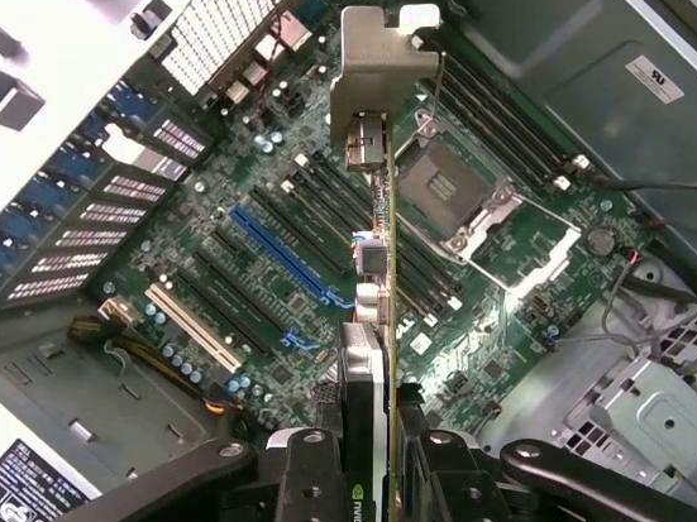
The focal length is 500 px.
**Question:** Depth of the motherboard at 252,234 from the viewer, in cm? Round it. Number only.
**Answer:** 36

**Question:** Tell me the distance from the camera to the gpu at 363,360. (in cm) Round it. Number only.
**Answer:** 15

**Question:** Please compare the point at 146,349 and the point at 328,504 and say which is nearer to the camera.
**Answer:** point at 328,504

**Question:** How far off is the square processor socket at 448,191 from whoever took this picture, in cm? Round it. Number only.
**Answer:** 37

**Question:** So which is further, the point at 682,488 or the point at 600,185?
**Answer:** point at 600,185

